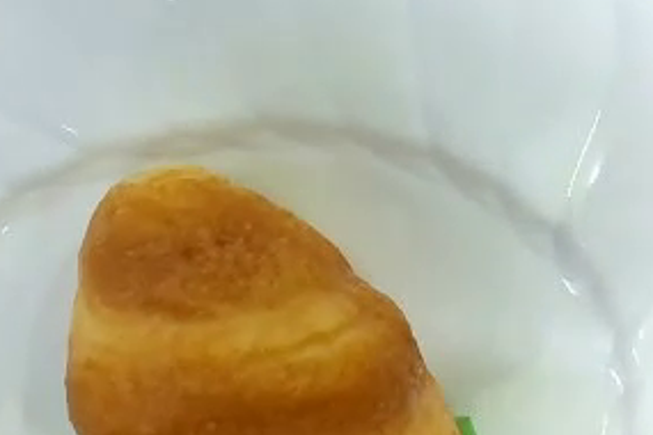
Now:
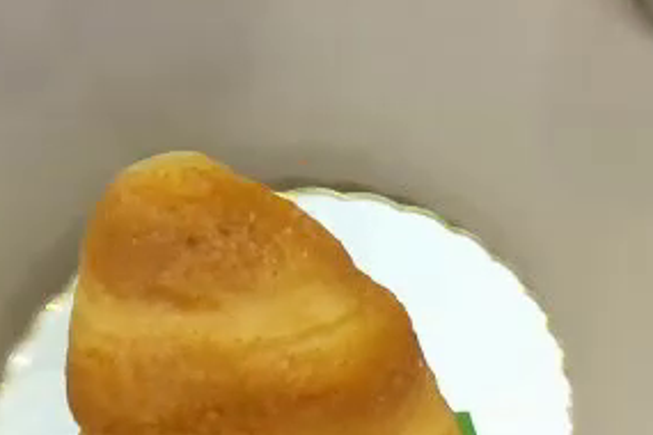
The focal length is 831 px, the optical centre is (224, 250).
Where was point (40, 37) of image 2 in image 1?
out of view
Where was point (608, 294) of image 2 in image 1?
out of view
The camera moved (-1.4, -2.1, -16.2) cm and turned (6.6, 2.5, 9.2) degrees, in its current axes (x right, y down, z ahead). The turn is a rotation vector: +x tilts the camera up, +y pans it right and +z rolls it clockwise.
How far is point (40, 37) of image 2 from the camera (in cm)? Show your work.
In image 1: out of view, so can't triangulate
Depth by eye ~ 25.0 cm
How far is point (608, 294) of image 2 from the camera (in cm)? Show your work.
In image 1: out of view, so can't triangulate
Depth by eye ~ 30.7 cm
